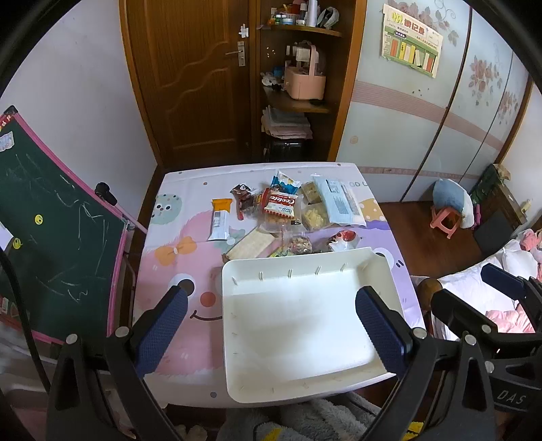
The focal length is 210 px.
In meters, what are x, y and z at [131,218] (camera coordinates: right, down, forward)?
(-0.539, -0.046, 0.688)

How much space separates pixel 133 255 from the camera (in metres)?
0.99

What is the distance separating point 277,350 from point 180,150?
170.9cm

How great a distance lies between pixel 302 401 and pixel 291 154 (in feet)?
4.24

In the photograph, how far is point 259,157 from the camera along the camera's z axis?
166.1 cm

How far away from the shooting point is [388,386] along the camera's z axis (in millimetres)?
753

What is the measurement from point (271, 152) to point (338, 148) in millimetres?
459

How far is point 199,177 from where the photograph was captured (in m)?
0.62

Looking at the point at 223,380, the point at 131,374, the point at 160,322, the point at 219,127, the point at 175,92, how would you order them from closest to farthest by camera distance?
the point at 131,374
the point at 160,322
the point at 223,380
the point at 175,92
the point at 219,127

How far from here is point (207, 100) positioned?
1258 millimetres

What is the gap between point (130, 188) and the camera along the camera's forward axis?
1.16 m

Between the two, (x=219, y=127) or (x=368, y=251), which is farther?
(x=219, y=127)

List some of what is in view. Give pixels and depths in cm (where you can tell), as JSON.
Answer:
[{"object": "green chalkboard", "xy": [51, 231]}, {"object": "red cookie pack", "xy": [280, 205], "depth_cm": 47.0}, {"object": "orange-topped bar", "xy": [220, 221], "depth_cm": 50.3}, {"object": "wooden door", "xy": [193, 78], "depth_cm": 109.2}, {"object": "cracker pack", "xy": [251, 245], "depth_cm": 47.0}, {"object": "pink stool", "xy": [447, 221], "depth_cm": 133.5}]

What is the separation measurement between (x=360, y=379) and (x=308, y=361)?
10.8 centimetres

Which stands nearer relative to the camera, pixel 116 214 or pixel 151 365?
pixel 151 365

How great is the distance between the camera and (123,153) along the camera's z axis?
1.04m

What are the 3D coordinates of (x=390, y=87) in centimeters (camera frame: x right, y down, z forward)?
(59.7, -70.2, 72.1)

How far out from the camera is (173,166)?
1.66 meters
